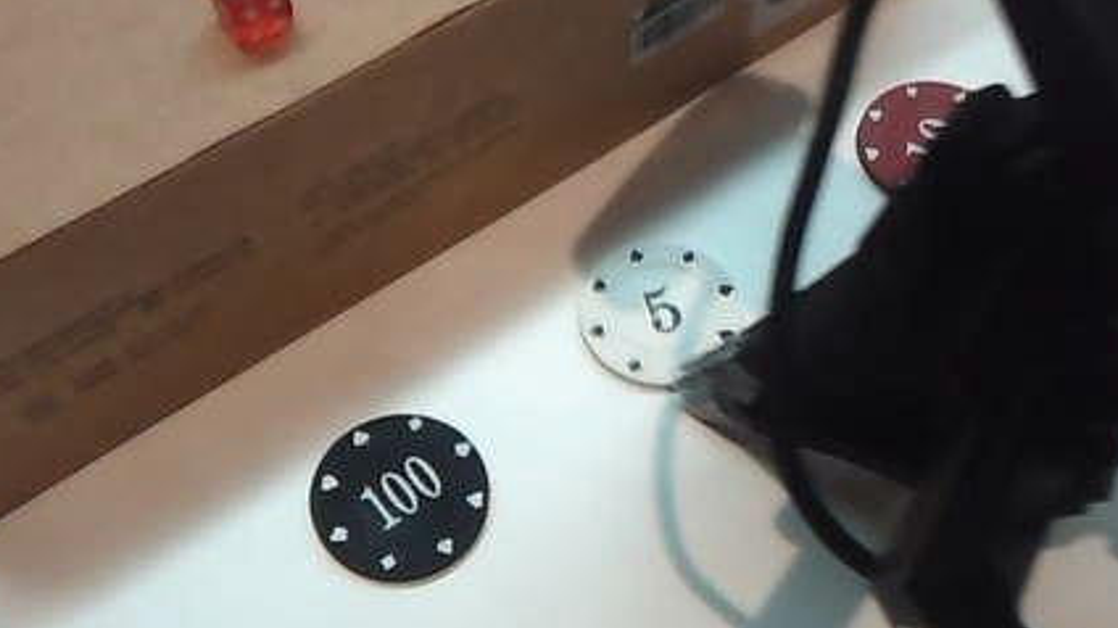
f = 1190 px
Which half of the photo could you skip when looking for the part of the rectangular box at (22, 212), left or right? Answer in JSON.
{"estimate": "right"}
Looking through the back of a transparency of this image, is the red chip at (908, 114) on the right or left of the white chip at (655, 307)? Answer in JSON.
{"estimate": "left"}
If a zoomed-in crop is centered on the black chip at (404, 478) and I want it on the white chip at (655, 307) instead, which way do I slide the crop, right or left? Answer in JSON.
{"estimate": "right"}
To slide the black chip at (404, 478) away from the red chip at (908, 114), which way do I push it, right or left, from the camera's view? Answer in JSON.
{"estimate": "left"}
Moving the rectangular box at (22, 212) which way, left or right, would make it less off-centre in the picture? Answer in JSON.
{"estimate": "right"}
